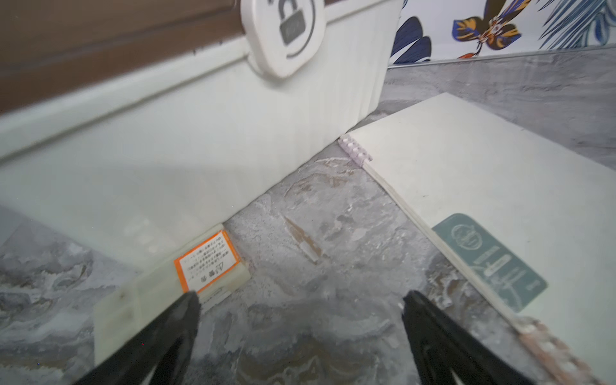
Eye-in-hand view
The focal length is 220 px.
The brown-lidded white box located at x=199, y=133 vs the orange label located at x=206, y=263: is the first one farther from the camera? no
